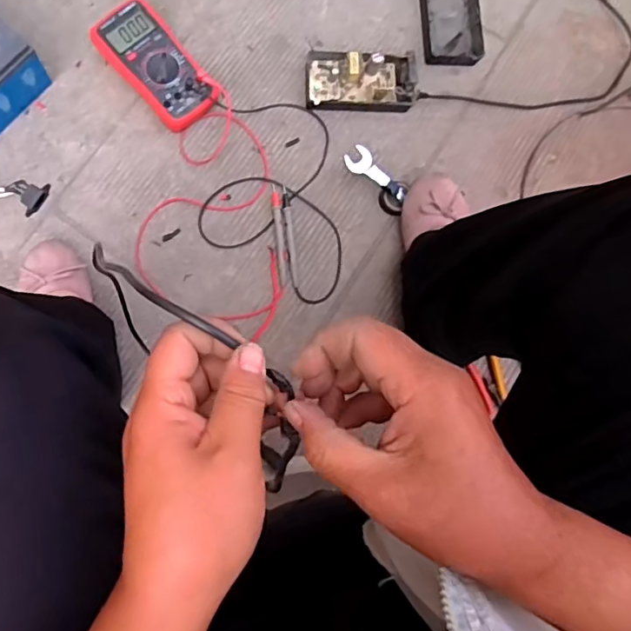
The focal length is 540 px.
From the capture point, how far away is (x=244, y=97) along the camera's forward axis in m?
0.74

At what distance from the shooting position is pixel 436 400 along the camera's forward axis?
0.832 feet

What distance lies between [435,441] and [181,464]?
4.33 inches

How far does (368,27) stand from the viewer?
0.78 m

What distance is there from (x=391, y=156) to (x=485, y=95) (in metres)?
0.17

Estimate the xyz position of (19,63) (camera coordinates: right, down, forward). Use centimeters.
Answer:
(-37.8, -32.3, 60.8)

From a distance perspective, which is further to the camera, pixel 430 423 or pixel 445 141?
pixel 445 141

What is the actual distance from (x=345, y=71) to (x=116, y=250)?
40.7 cm

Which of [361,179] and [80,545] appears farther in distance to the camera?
[361,179]

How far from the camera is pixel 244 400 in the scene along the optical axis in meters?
0.26

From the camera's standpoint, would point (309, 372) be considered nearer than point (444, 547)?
No

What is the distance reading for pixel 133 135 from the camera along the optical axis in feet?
2.32

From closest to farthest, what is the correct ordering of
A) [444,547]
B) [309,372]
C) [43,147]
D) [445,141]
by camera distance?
[444,547]
[309,372]
[43,147]
[445,141]

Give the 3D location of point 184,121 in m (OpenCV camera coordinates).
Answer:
(-0.179, -0.266, 0.694)

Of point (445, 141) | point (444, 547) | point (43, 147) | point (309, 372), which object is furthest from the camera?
point (445, 141)

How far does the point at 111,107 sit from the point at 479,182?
530 mm

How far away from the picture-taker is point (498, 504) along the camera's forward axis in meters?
0.25

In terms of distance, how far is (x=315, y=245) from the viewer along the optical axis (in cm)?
73.8

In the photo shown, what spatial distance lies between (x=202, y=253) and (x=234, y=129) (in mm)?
184

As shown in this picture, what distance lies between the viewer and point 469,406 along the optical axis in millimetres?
261

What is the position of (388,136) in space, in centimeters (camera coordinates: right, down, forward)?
(10.0, -25.7, 77.1)

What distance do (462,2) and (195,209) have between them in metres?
0.51

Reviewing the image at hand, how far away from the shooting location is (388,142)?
2.529 feet
